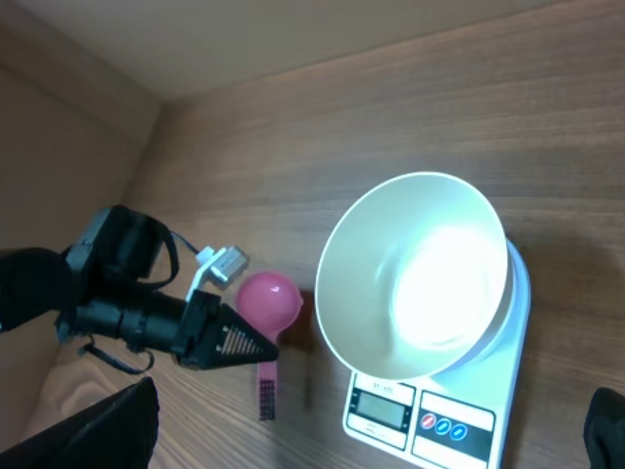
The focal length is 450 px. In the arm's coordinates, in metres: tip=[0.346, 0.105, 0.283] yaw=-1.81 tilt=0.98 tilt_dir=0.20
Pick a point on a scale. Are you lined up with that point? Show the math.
Scale: at (434, 417)
Going straight down, the gripper lands at: (587, 437)
Error right in the image ≈ -0.115 m
Error up in the image ≈ 0.015 m
Image right, in the arm's axes = (cos(yaw), sin(yaw)) = (cos(-1.81), sin(-1.81)) = (-0.237, -0.972)
Image up, in the arm's axes = (-sin(yaw), cos(yaw)) = (0.972, -0.237)
Move = error right × image right + error up × image up = -0.115 × (-0.237, -0.972) + 0.015 × (0.972, -0.237) = (0.042, 0.108) m
New position = tip + move = (0.346, 0.105) + (0.042, 0.108) = (0.388, 0.213) m
Distance to move = √(0.042² + 0.108²) = 0.116 m
Lined up (within 0.02 m)? 0.116 ≥ 0.02, so no
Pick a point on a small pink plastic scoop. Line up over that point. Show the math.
Small pink plastic scoop: at (270, 301)
Going straight down, the gripper lands at: (587, 437)
Error right in the image ≈ -0.287 m
Error up in the image ≈ 0.135 m
Image right, in the arm's axes = (cos(yaw), sin(yaw)) = (cos(-1.81), sin(-1.81)) = (-0.237, -0.972)
Image up, in the arm's axes = (-sin(yaw), cos(yaw)) = (0.972, -0.237)
Move = error right × image right + error up × image up = -0.287 × (-0.237, -0.972) + 0.135 × (0.972, -0.237) = (0.199, 0.247) m
New position = tip + move = (0.346, 0.105) + (0.199, 0.247) = (0.545, 0.352) m
Distance to move = √(0.199² + 0.247²) = 0.317 m
Already lined up (within 0.02 m)? 0.317 ≥ 0.02, so no
